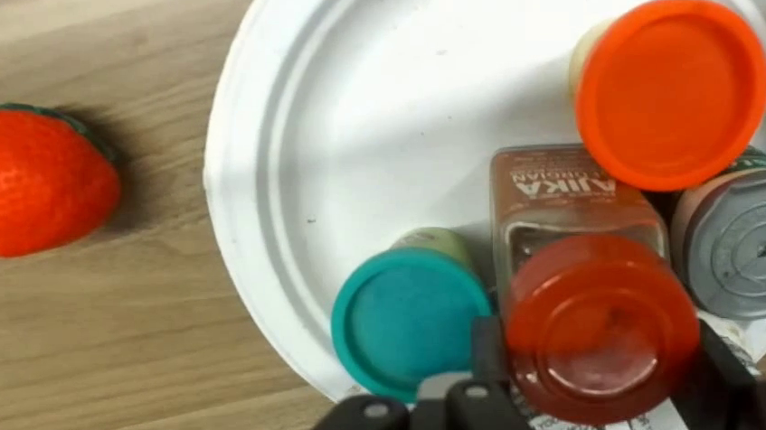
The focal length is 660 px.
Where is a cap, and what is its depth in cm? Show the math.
Pixel: (674, 82)
Endpoints: (602, 37), (743, 148)
Span in the image = sqrt((743 - 602)^2 + (148 - 37)^2) = 179 px
Physical span: about 5.1 cm
Depth = focal length * physical span / span in the image = 660 * 5.1 / 179 = 18.8 cm
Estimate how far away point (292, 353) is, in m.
0.248
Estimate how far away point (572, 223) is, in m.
0.164
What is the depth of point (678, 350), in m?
0.149
